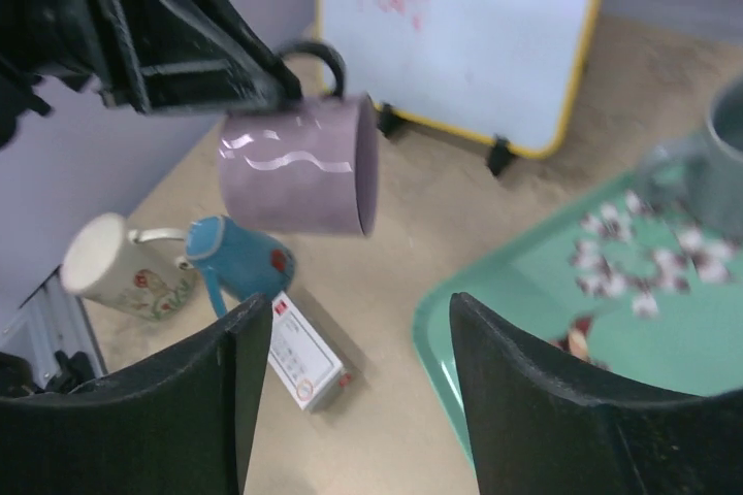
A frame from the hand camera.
Q1. Relative to the mug seen at (722, 169), does the gripper go away from or toward it when sliding slightly left in the camera's view?
(a) toward
(b) away from
A1. b

Q2. On which side should I place a label so it stays clear of the green tray seen at (661, 299), right or left?
(a) left
(b) right
A2. a

